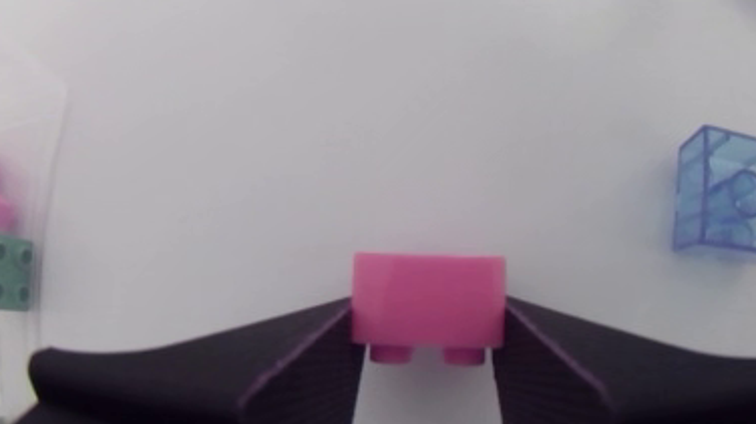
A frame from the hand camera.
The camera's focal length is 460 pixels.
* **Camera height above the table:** 12.5 centimeters
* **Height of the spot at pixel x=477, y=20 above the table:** 0.0 centimeters
